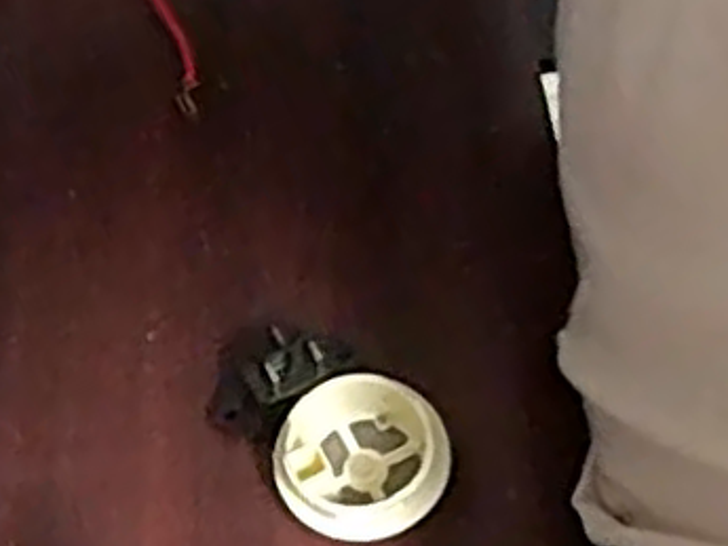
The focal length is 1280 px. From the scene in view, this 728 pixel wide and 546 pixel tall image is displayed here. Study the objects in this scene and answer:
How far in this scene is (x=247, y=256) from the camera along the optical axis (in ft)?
1.363

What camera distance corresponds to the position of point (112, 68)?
45.2cm

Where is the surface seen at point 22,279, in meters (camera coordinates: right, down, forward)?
(-0.112, 0.002, 0.411)

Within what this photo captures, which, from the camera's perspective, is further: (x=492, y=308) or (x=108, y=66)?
(x=108, y=66)

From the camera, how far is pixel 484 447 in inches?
14.71

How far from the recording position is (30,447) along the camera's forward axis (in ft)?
1.239

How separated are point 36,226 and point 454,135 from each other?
144 millimetres

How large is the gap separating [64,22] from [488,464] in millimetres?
226

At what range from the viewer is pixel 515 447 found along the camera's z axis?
0.372 meters

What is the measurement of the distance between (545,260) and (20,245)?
17.1 centimetres

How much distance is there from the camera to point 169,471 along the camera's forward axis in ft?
1.229

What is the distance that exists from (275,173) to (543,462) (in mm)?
135

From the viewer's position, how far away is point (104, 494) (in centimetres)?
37.0

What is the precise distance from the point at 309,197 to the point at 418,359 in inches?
2.92

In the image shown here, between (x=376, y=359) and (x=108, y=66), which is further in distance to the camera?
(x=108, y=66)

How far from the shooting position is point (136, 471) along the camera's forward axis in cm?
37.4

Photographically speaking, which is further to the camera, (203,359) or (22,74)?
(22,74)

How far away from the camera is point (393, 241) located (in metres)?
0.415

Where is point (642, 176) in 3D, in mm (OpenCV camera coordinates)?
(58, -20, 273)

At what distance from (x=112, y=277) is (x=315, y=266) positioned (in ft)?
0.218

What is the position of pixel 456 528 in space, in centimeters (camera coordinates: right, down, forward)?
(2.6, 7.2, 36.3)
